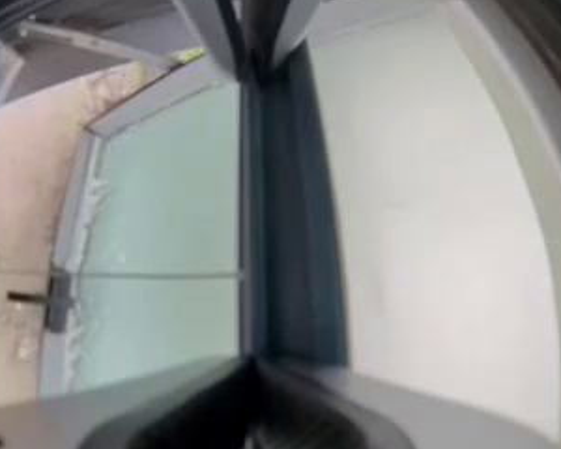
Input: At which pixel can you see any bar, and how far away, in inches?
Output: [290, 217], 5.0 inches
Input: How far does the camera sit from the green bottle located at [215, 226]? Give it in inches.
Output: I don't see the green bottle anywhere in the frame.
